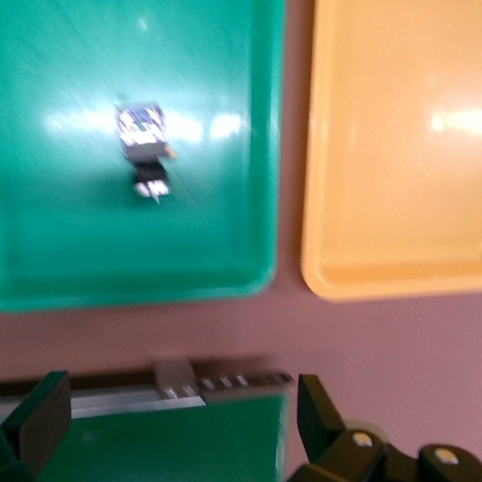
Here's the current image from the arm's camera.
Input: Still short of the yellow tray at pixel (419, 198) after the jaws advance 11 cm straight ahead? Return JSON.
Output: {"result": true}
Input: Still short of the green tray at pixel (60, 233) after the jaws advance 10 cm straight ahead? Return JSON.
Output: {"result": true}
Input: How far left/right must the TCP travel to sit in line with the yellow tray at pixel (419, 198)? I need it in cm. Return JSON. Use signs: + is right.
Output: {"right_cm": 22.0}
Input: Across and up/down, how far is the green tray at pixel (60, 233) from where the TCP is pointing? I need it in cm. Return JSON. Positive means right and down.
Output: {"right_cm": -11.8, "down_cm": -4.8}
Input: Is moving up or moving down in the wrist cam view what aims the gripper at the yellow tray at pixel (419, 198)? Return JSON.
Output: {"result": "up"}
